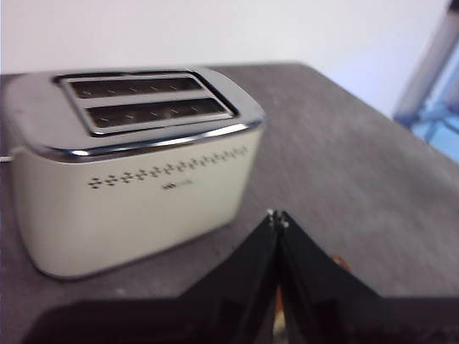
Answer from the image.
the toaster L/R: Left.
